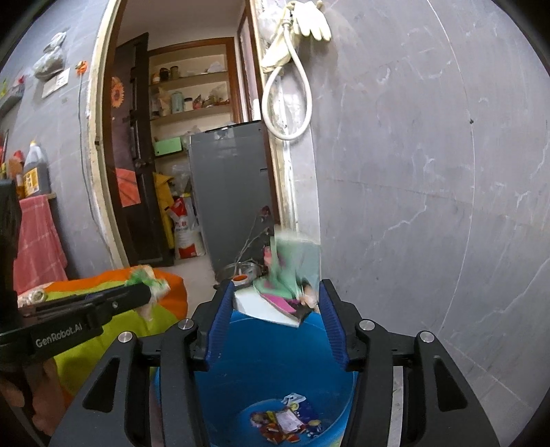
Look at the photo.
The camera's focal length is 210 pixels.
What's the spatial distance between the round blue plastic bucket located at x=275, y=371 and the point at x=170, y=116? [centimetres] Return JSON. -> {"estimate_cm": 206.2}
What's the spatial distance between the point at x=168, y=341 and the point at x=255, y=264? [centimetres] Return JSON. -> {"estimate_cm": 101.9}
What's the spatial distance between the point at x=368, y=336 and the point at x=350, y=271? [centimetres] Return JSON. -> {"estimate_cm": 67.2}
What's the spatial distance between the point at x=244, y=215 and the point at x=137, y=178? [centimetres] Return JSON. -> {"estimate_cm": 89.4}
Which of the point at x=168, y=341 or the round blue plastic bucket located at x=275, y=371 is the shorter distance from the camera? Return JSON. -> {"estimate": "point at x=168, y=341"}
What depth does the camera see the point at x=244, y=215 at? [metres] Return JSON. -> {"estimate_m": 1.146}
